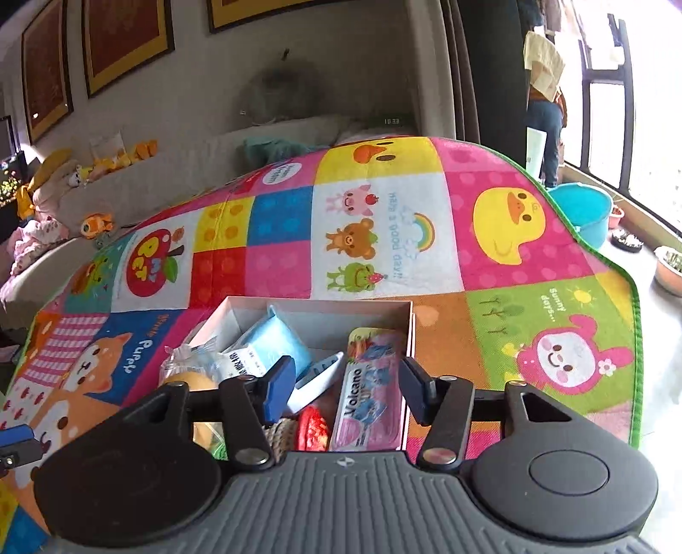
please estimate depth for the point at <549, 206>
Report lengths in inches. That's 15.4 in.
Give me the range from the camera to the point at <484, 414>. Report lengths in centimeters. 8.5 cm, roughly.
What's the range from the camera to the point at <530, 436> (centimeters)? Somewhere near 5.7 cm.
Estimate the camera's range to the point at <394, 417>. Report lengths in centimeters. 18.3 cm from the camera.
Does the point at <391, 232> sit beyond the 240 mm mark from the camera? Yep.
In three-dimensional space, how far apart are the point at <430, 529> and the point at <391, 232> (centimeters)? About 40.1 cm apart.
